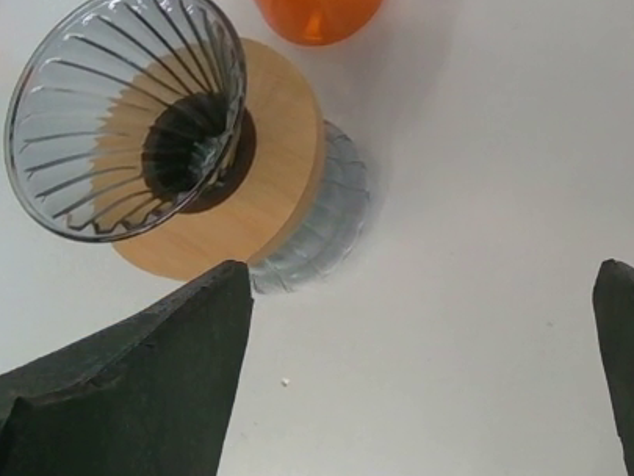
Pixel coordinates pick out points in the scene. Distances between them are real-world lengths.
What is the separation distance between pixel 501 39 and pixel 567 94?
0.179ft

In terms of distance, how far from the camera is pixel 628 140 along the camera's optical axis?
1.138 feet

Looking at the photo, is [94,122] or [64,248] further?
[64,248]

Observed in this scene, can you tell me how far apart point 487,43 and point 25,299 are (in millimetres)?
347

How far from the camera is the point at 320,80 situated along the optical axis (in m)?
0.434

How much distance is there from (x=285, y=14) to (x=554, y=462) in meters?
0.299

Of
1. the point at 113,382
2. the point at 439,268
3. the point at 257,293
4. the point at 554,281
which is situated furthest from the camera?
the point at 257,293

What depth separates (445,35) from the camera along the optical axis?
40.5 centimetres

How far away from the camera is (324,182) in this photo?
0.351 meters

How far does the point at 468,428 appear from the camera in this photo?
0.353 m

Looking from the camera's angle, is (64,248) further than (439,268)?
Yes

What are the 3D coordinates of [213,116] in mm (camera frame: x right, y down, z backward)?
(-48, -59, -335)

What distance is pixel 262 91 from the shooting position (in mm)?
320

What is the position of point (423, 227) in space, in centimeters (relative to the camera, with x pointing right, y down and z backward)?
(6.2, -0.6, -38.5)

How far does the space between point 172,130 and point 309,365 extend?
152 mm

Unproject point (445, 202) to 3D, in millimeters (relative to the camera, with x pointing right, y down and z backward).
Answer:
(75, -20, -383)

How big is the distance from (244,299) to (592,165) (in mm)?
268

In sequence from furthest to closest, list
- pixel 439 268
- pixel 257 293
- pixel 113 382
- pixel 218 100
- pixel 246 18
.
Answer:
pixel 246 18, pixel 257 293, pixel 439 268, pixel 218 100, pixel 113 382

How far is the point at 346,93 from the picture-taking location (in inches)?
16.71

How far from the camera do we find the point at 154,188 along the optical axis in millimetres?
328

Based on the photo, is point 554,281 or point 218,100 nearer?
point 218,100

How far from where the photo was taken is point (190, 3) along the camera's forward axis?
0.914 feet

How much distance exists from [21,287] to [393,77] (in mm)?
288
